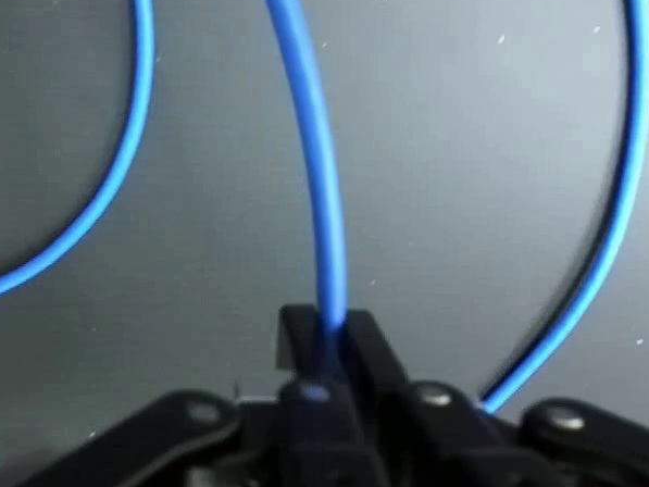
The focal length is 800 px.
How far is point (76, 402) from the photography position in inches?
11.79

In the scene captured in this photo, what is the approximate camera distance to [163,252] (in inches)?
11.56

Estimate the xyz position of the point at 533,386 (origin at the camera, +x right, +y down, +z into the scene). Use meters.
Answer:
(0.083, 0.059, 0.343)

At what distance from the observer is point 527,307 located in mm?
333

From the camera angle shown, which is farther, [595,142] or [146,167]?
[595,142]

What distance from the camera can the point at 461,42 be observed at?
0.30 metres

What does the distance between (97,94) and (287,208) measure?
81mm

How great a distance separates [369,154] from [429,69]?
0.04 meters

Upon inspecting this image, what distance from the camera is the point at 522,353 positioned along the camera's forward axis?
338 millimetres

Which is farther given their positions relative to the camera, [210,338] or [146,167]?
[210,338]

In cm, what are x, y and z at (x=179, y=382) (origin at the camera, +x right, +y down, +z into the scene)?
(-5.7, 5.5, 30.7)

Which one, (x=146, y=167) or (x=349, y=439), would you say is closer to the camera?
(x=349, y=439)

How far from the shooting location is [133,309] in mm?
296

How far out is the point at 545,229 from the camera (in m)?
0.33

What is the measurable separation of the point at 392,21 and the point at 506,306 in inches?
4.71

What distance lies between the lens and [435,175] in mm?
311

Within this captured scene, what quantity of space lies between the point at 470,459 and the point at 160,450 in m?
0.04
